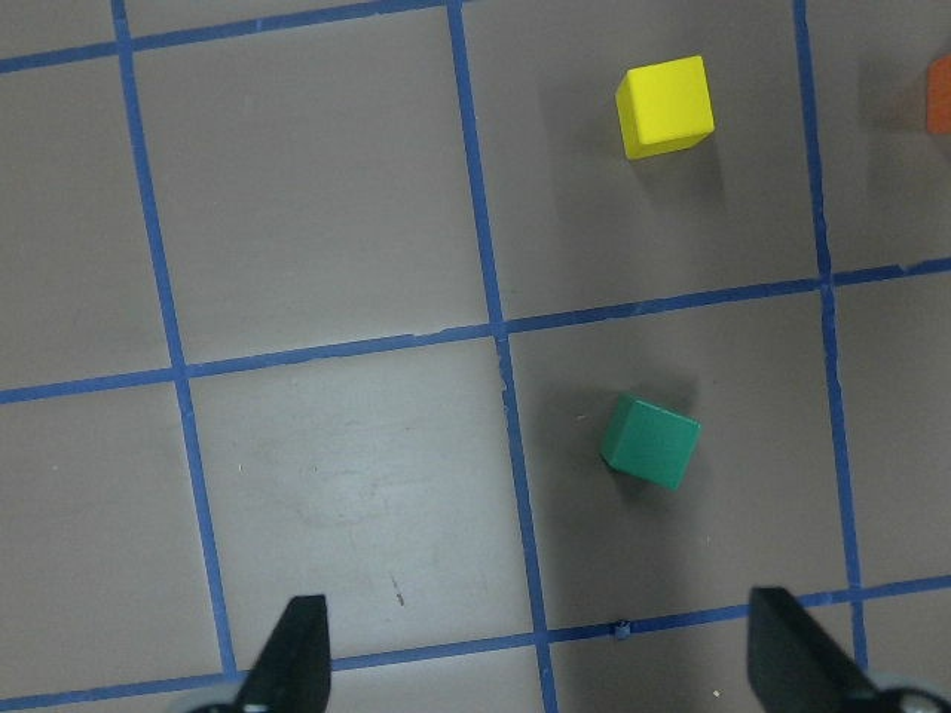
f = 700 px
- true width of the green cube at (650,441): 6.1 centimeters
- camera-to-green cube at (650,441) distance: 46.4 centimeters
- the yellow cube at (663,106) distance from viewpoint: 44.6 centimeters
